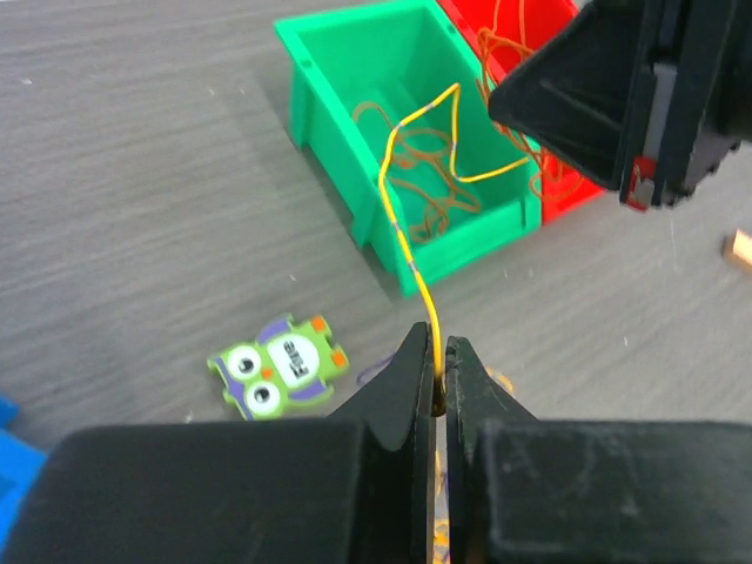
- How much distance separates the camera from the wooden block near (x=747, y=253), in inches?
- 17.9 inches.
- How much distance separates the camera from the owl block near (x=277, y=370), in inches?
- 11.4 inches.
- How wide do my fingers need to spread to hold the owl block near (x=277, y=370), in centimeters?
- 6.5 centimeters.
